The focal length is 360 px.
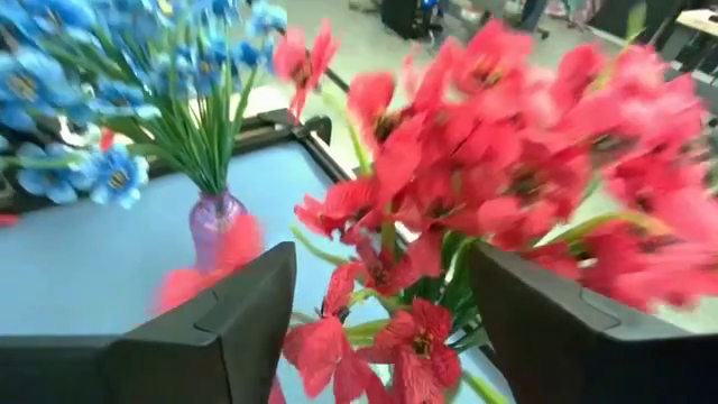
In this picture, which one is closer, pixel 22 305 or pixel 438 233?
pixel 438 233

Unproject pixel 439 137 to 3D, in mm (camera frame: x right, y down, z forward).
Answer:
(26, -20, 116)

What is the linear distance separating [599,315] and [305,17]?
3981 mm

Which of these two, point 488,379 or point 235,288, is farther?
point 488,379

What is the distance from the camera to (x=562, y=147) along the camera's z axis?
0.381ft

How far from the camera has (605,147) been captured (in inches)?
4.70

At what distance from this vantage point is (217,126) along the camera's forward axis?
314 millimetres

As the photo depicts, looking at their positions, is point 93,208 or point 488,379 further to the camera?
point 93,208

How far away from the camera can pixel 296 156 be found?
62.1 centimetres

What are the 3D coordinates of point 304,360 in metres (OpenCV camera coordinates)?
(-0.015, 0.046, 0.104)

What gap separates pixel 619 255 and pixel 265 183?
507 mm

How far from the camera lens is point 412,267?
116mm

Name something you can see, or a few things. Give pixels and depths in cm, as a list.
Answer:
- red flowers [493,146]: 11.4 cm

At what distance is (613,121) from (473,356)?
0.361 meters

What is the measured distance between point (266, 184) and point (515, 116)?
489 mm

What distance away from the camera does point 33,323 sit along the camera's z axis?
0.369 metres

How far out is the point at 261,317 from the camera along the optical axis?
0.075 m

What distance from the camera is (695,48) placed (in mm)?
2221
